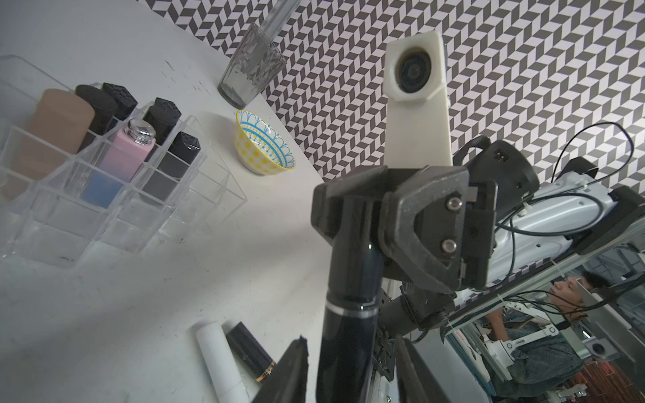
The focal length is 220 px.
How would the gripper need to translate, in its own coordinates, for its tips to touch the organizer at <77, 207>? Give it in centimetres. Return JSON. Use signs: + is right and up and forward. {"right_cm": -19.3, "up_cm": 1.9, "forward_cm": 8.7}
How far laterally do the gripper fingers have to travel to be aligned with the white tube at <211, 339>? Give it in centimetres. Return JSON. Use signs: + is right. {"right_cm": -11.1}
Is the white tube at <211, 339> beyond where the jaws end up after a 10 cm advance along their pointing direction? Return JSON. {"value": false}
